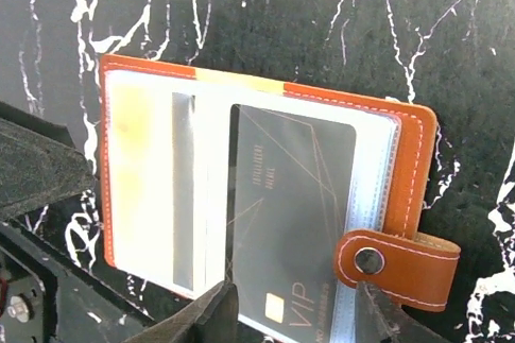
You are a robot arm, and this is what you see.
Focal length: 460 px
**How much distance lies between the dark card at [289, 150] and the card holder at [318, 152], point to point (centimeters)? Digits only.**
1.2

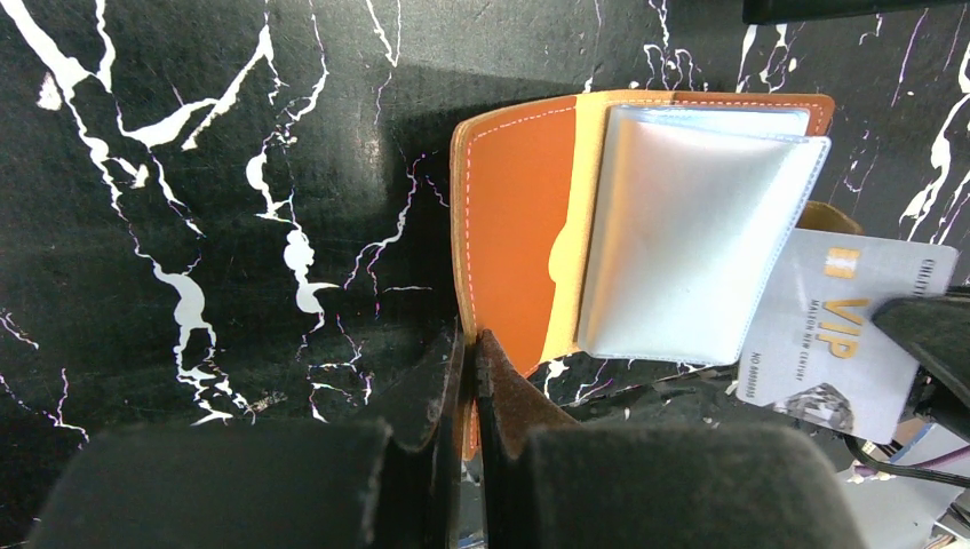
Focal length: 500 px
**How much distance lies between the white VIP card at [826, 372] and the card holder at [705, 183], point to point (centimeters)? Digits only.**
9.3

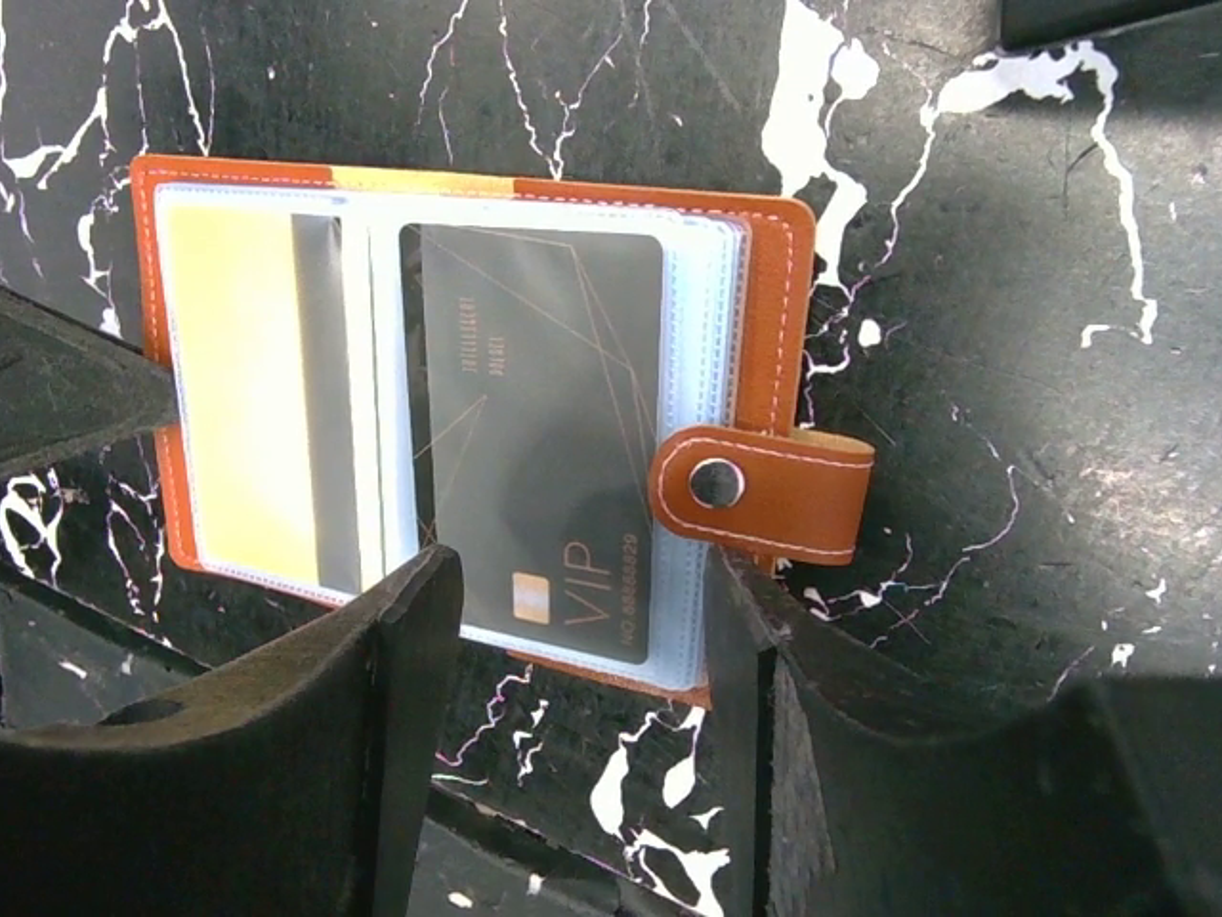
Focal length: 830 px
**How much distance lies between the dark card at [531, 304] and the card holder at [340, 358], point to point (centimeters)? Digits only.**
4.8

